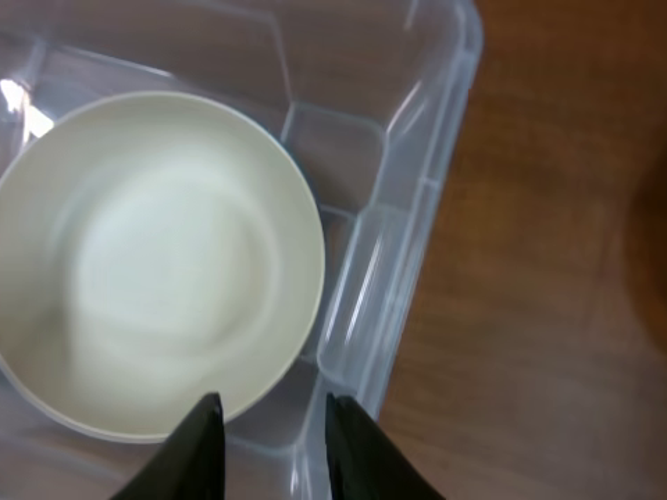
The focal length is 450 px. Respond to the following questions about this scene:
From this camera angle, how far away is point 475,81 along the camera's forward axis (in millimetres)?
337

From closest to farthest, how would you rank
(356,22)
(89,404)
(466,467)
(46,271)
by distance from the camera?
1. (89,404)
2. (46,271)
3. (466,467)
4. (356,22)

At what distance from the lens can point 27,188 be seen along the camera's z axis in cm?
25.7

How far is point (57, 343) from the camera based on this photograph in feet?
0.849

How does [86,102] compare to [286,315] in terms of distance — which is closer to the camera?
[286,315]

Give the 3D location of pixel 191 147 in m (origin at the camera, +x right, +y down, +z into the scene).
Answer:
(-0.095, -0.068, 0.289)

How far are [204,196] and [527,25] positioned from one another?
264 millimetres

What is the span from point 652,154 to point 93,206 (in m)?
0.385

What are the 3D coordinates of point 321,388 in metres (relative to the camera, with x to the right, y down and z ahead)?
(-0.009, 0.095, 0.311)

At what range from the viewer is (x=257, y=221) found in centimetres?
29.1

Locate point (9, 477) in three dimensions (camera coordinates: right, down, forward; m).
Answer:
(-0.232, 0.163, 0.297)

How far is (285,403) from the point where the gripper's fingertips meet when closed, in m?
0.228

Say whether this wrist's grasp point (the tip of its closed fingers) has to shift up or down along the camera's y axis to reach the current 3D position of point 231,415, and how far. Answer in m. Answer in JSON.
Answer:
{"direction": "down", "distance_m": 0.055}

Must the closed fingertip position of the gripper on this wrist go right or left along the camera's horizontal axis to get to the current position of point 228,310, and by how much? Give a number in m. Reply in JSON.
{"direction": "left", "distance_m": 0.059}

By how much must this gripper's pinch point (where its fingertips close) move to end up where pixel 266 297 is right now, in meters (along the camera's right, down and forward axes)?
(-0.033, -0.004, 0.191)

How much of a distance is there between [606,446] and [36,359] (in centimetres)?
36.4

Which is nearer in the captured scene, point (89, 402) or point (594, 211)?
point (89, 402)

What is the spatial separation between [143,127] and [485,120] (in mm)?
237

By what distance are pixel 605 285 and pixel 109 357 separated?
1.089 feet

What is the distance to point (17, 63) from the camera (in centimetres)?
32.5

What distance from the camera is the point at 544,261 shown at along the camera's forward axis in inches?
12.83

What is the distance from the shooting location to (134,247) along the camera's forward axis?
29.2cm

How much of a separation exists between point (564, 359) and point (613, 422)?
0.051m

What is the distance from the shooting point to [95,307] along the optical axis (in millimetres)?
280

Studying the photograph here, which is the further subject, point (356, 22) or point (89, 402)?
point (356, 22)

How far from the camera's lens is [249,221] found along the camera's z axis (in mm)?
292

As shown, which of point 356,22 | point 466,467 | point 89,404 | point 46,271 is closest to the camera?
point 89,404
